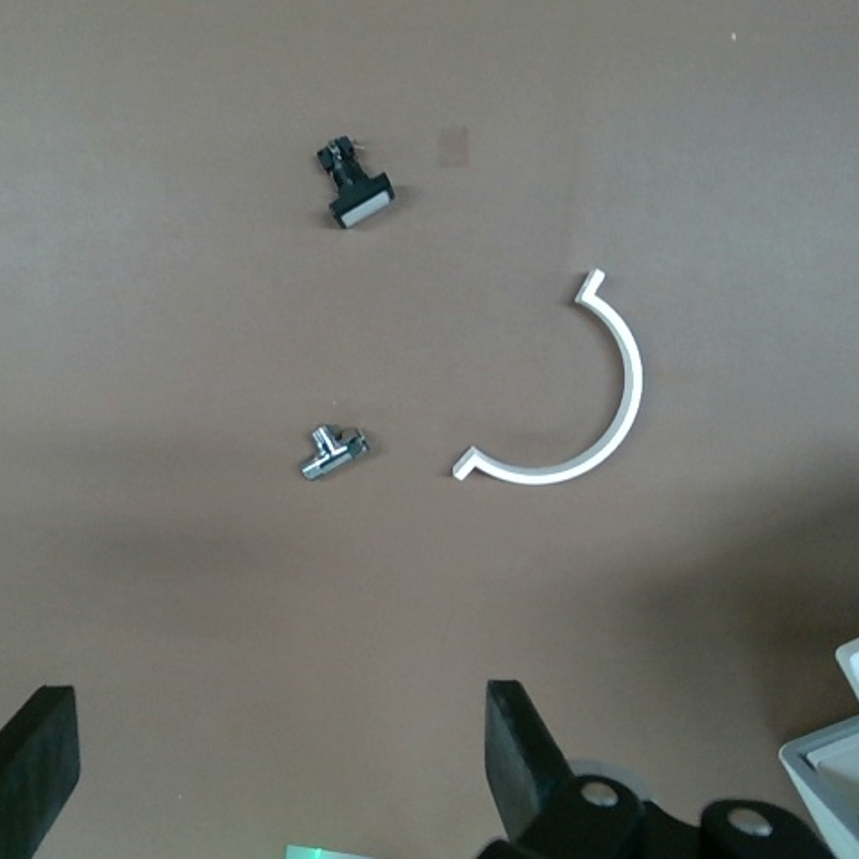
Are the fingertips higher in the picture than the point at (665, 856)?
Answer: Yes
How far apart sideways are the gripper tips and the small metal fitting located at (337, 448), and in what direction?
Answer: Right by 16 mm
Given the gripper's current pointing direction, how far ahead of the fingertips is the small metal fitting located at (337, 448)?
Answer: 412 mm
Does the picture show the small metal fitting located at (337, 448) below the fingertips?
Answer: No
